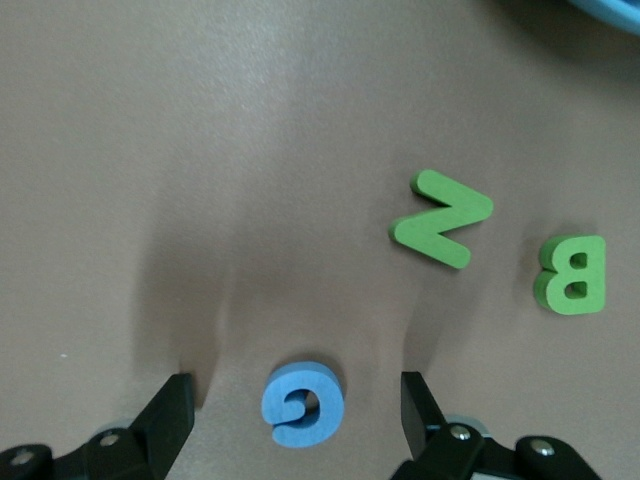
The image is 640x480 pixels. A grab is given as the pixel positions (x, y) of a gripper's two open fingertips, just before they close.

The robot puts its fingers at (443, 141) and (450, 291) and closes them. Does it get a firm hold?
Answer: Yes

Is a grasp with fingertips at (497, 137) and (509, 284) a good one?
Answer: No

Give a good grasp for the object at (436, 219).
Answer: [[409, 290], [463, 144]]

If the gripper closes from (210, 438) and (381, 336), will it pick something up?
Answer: Yes

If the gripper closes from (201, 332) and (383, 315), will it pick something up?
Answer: No

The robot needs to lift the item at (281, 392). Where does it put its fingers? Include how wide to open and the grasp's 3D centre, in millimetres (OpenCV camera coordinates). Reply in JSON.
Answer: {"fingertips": [[237, 403], [369, 391]], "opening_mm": 53, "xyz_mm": [-7, 62, 154]}

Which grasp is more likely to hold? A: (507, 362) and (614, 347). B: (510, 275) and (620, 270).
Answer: B

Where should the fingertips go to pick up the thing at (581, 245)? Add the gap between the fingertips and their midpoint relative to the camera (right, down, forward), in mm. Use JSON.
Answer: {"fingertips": [[510, 274], [619, 269]], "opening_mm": 47, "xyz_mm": [99, 13, 157]}

